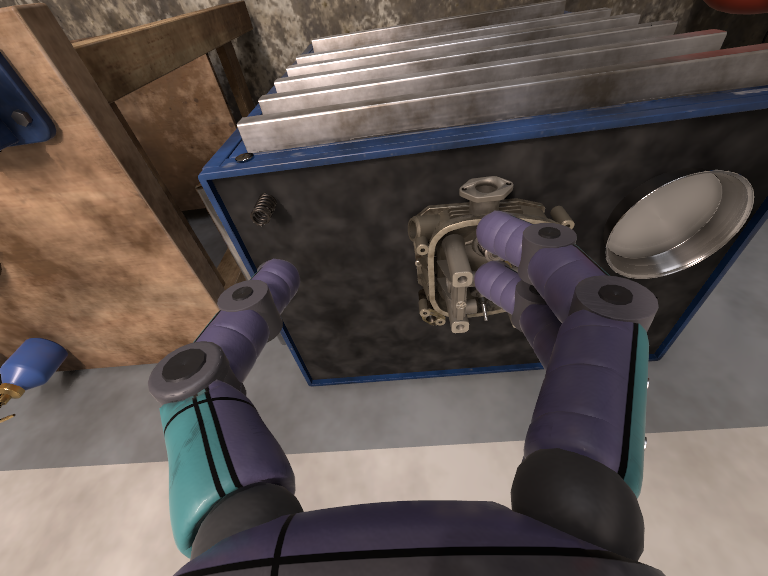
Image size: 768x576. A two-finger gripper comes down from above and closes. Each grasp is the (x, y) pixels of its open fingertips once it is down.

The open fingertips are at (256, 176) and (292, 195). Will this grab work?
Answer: No

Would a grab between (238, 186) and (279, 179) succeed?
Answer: No

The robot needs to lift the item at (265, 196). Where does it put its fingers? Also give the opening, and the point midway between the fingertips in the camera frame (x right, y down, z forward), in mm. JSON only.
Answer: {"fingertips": [[249, 195], [283, 212]], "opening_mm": 43, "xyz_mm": [-140, -101, 406]}

